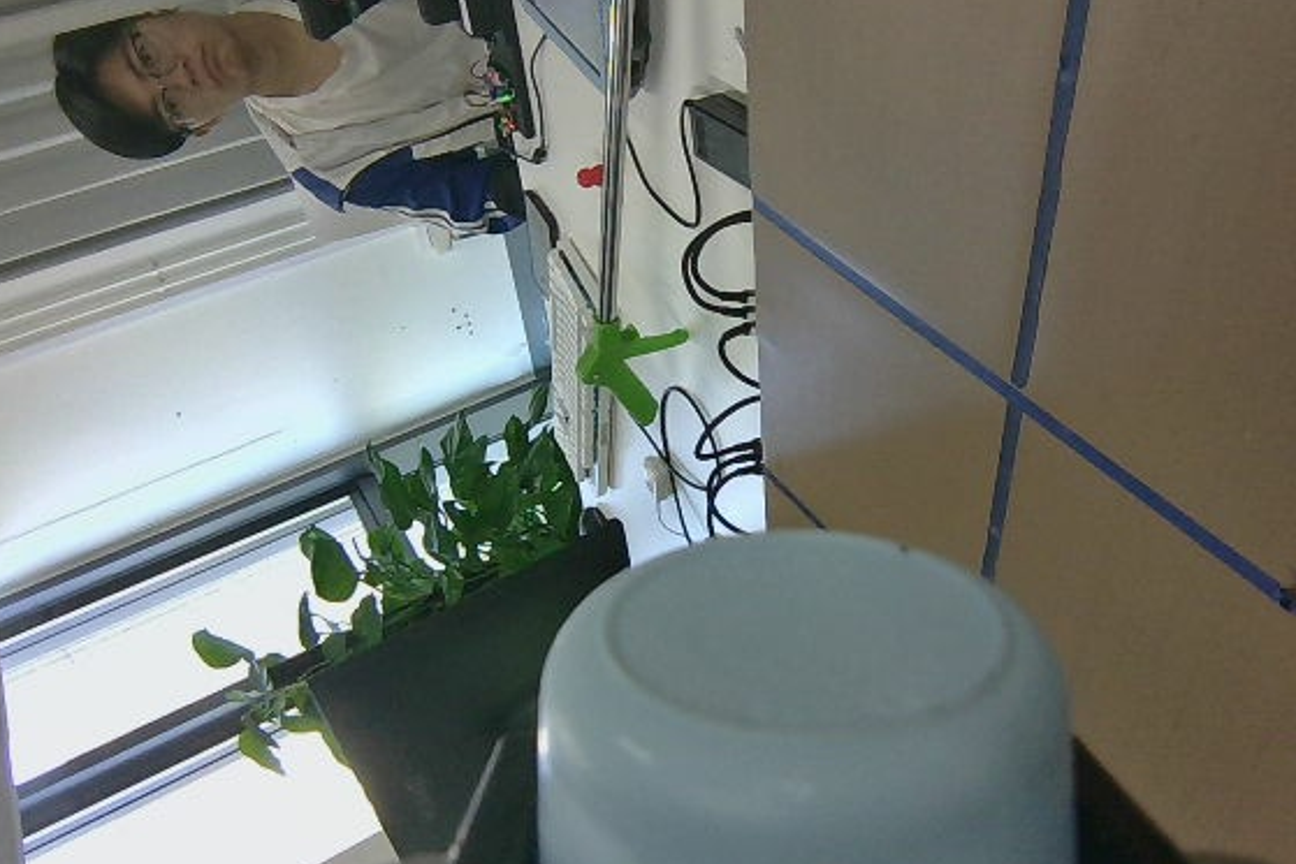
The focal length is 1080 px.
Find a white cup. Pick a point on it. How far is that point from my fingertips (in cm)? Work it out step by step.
Where the fingertips would meet: pixel (788, 781), depth ≈ 16.0 cm
White cup: pixel (805, 730), depth ≈ 10.4 cm
Ahead = object depth − fingertip depth = 10.4 − 16.0 = -5.6 cm
Right of the fingertips ≈ -0.2 cm
Down from the fingertips ≈ -2.5 cm
Straight-line distance = √(ahead² + right² + down²) = √((-5.6)² + (-0.2)² + (-2.5)²) = 6.1 cm
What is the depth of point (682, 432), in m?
1.21
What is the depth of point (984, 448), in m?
0.58
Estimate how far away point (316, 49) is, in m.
1.44
